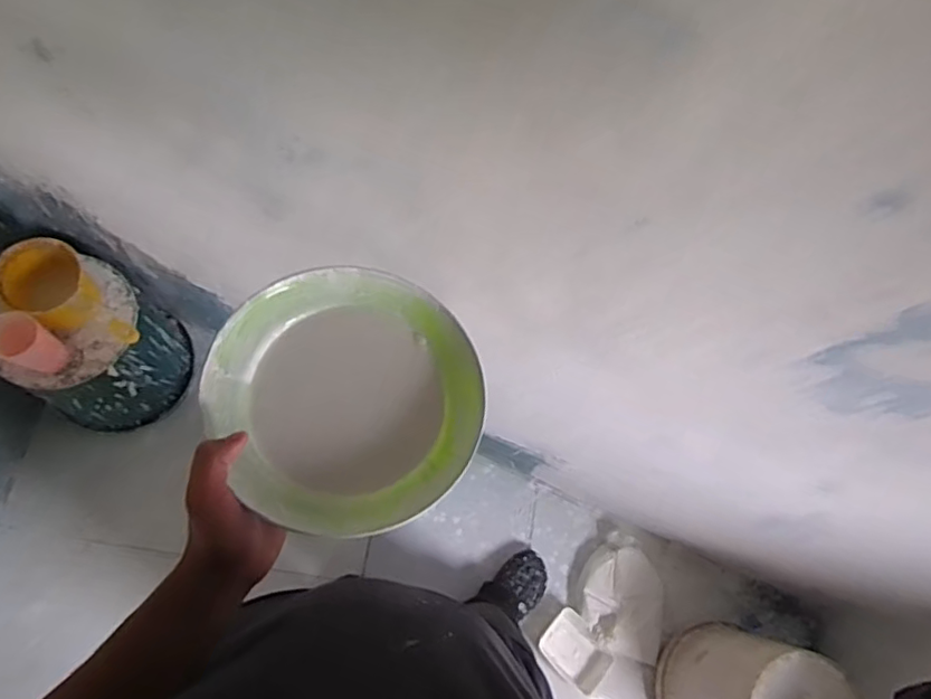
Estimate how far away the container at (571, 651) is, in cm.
155.8
